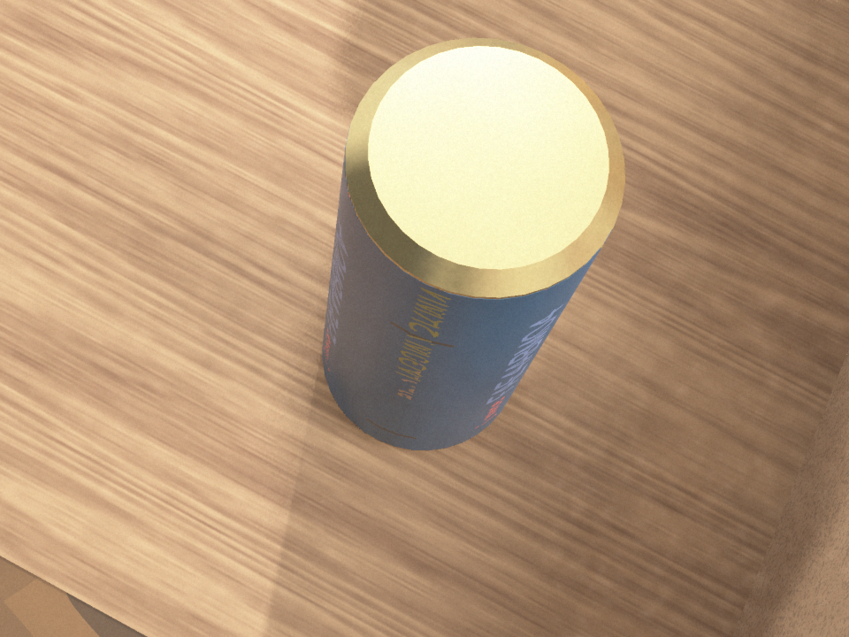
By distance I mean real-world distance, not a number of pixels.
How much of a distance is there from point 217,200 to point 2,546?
10.9 cm

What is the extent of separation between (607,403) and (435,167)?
0.15m

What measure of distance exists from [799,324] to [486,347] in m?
0.15

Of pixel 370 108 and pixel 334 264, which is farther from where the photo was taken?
pixel 334 264

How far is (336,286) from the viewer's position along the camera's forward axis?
0.31 m

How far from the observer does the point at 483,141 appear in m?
0.27

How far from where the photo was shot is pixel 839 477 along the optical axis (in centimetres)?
35.2

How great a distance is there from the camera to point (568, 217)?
0.26 metres

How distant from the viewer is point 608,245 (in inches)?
16.06

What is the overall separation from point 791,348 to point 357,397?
5.11 inches

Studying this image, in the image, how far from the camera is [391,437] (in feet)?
1.22

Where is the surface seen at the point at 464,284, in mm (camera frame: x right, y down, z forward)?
(7, -6, 259)

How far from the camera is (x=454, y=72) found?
0.27m

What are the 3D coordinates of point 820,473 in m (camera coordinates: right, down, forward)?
(0.102, 0.040, 0.371)

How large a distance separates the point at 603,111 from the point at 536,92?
0.045 ft

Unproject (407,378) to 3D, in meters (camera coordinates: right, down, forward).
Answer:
(-0.004, 0.013, 0.318)

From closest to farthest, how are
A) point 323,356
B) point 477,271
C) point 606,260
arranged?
point 477,271, point 323,356, point 606,260

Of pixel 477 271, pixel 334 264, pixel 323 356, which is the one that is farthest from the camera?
pixel 323 356

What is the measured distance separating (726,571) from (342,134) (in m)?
0.16

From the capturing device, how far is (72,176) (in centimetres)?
39.8

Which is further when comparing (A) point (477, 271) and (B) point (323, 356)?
(B) point (323, 356)

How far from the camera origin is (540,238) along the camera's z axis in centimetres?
26.1

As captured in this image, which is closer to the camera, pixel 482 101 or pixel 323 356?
pixel 482 101
